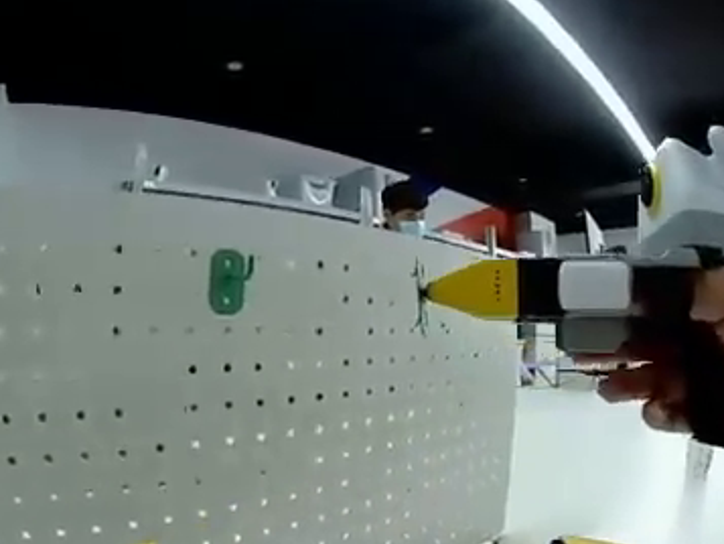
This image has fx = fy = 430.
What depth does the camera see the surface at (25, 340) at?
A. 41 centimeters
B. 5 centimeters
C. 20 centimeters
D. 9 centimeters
C

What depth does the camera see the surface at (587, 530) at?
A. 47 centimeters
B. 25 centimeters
A

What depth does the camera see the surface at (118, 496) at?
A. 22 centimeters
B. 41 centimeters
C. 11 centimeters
A

